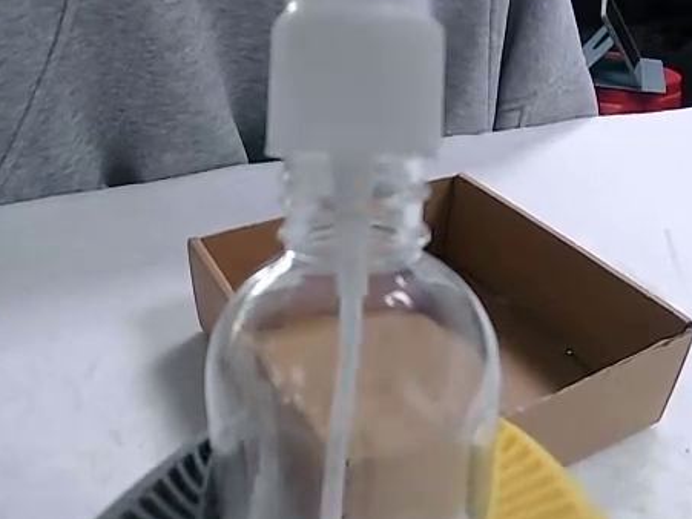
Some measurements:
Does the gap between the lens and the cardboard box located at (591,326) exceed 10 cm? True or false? true
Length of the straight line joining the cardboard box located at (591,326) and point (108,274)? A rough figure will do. 26 cm
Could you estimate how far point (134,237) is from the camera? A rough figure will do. 42 cm
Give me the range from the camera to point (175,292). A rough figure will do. 37 cm
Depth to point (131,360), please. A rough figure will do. 33 cm
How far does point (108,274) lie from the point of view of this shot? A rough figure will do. 39 cm
